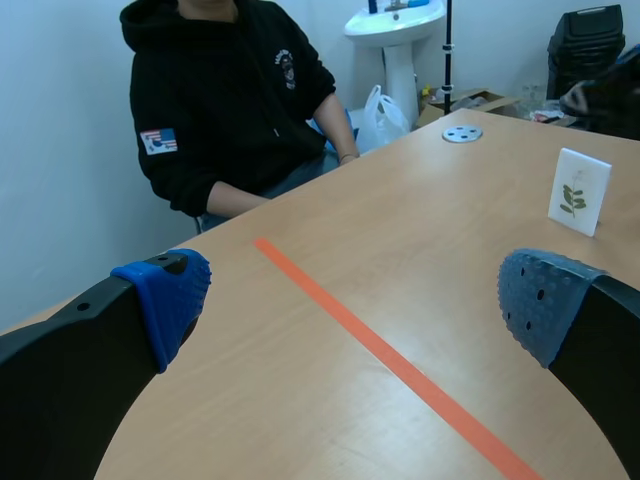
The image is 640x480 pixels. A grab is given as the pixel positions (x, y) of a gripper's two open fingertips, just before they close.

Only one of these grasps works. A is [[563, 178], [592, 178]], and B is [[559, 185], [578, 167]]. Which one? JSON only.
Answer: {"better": "B", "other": "finger_hits_object"}

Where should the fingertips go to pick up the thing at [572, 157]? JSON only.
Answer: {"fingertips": [[548, 170], [616, 188]]}

